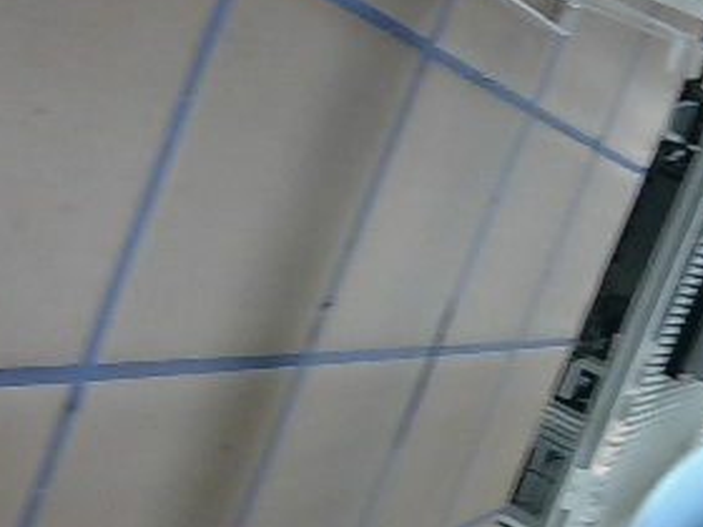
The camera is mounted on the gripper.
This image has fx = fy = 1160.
[request] Is the spot at pixel 380,392 further back in the scene than the spot at pixel 59,302? Reply YES or NO.
[reply] YES.
[request] Depth estimate for the spot at pixel 282,488, please. Reply in plain English.
[reply] The camera is 91.3 cm from the spot at pixel 282,488.
[request] At what distance from the camera does the spot at pixel 392,189 appear? Reply in plain English.
[reply] 85.6 cm.
[request] How far does the spot at pixel 340,430 lie from the point of view of this shot? Reply in plain English.
[reply] Close to 96.2 cm.
[request] Tell me by how much the spot at pixel 583,232 is farther from the camera than the spot at pixel 141,151. Reply in plain English.
[reply] The spot at pixel 583,232 sits 72.7 cm further back.
[request] Measure the straight-line distance from the spot at pixel 392,189 to the spot at pixel 59,302. Reply in plain English.
[reply] Just about 32.1 cm.
